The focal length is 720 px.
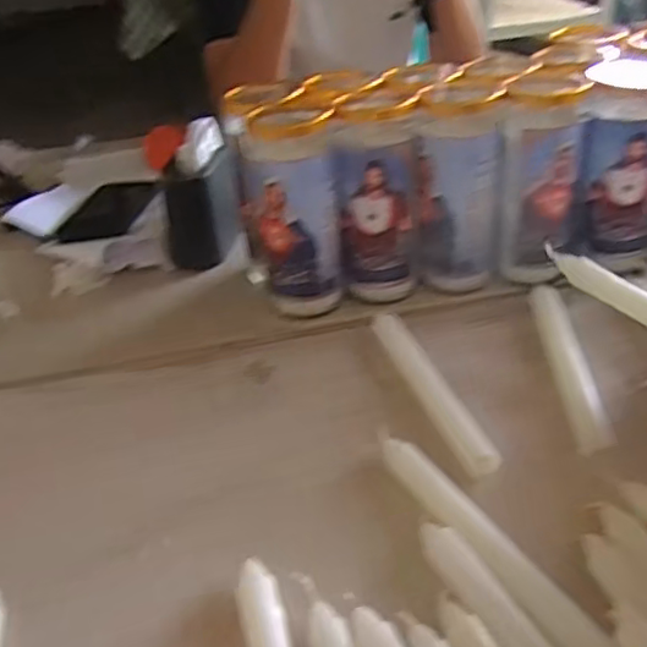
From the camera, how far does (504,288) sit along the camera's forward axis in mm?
682

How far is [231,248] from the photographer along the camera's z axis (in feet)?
2.61

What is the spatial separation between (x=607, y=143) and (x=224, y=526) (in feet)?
1.52

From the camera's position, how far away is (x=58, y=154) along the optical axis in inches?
45.95

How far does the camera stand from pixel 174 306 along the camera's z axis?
73.3 centimetres

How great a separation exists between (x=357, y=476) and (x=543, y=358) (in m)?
0.18

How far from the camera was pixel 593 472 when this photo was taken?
18.65 inches

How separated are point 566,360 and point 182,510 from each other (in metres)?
0.31

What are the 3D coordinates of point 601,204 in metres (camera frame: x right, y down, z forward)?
(0.262, -0.112, 0.679)

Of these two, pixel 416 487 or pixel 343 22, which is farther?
pixel 343 22

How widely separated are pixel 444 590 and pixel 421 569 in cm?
2.0

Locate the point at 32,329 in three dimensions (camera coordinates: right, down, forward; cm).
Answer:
(-28.7, 0.6, 71.6)

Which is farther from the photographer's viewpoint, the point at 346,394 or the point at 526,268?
the point at 526,268

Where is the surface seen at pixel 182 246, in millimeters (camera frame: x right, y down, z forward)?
(-152, -83, 785)

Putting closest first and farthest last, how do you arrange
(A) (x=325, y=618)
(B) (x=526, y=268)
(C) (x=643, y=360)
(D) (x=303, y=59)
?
(A) (x=325, y=618)
(C) (x=643, y=360)
(B) (x=526, y=268)
(D) (x=303, y=59)

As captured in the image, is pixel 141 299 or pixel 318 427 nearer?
pixel 318 427

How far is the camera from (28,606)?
17.28 inches

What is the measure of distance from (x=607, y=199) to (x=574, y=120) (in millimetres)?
101

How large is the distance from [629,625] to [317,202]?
1.328 ft

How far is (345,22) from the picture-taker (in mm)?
1188

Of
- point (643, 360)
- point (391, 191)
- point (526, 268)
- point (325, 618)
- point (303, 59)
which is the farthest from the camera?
point (303, 59)

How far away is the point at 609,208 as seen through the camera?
2.253 ft

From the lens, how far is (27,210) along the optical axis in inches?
35.28
